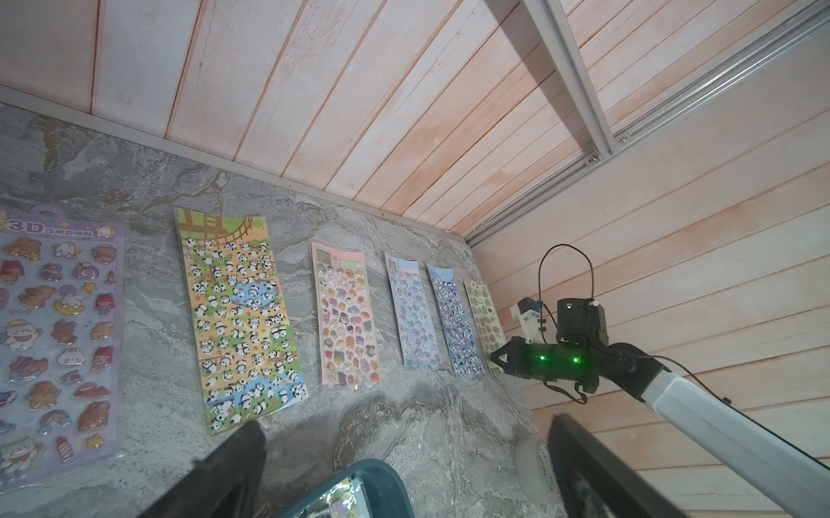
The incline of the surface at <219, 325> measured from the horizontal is 7 deg.
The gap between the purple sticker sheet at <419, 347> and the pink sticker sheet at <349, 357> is 0.060 m.
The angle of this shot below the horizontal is 34 deg.
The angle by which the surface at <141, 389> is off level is 0 deg.
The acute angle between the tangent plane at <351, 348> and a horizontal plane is 2 deg.
